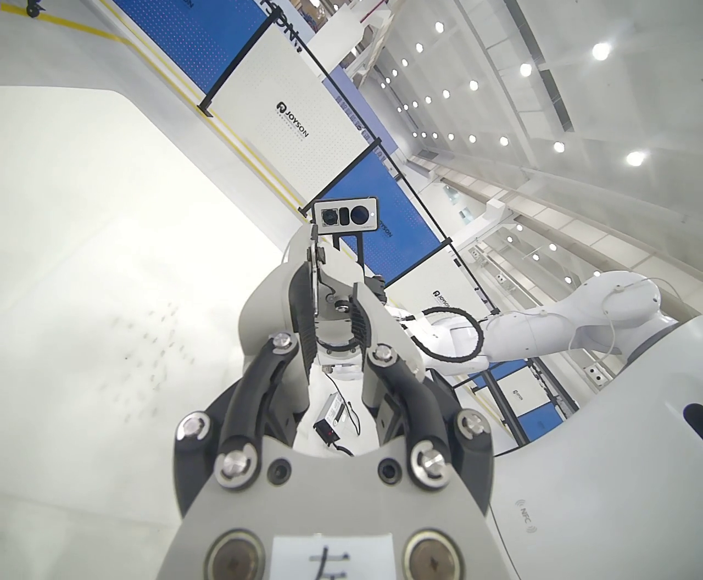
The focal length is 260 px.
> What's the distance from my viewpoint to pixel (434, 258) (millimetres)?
3298
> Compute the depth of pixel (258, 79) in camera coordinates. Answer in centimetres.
234.5
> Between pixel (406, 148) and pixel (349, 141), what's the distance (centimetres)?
1024.7
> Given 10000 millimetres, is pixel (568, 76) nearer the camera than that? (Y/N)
Y
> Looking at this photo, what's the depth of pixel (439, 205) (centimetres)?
971.5
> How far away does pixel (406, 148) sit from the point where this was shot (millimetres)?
11350
